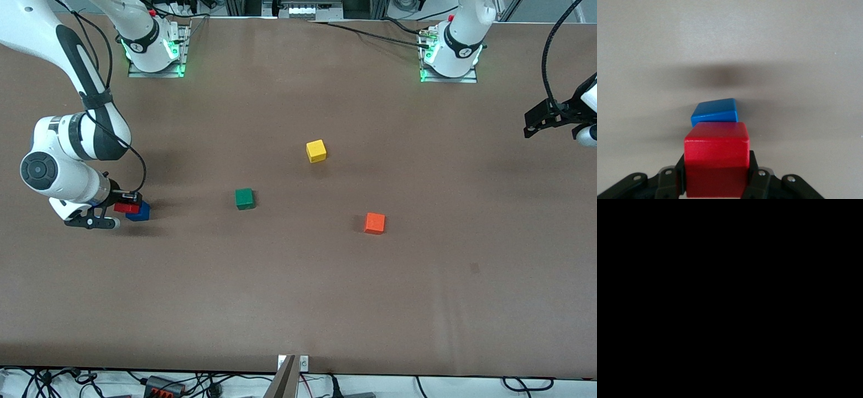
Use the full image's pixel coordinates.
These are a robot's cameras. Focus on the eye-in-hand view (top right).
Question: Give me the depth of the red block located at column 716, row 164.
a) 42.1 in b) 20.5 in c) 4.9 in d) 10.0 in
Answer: c

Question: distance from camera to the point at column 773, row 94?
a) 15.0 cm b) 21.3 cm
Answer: b

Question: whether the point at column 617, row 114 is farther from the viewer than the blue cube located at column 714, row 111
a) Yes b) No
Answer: a

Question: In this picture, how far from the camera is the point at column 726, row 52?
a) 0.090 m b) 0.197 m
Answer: b

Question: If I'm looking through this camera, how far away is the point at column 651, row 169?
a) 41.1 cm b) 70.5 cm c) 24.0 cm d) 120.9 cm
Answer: c

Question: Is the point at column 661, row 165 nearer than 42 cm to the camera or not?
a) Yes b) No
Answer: a

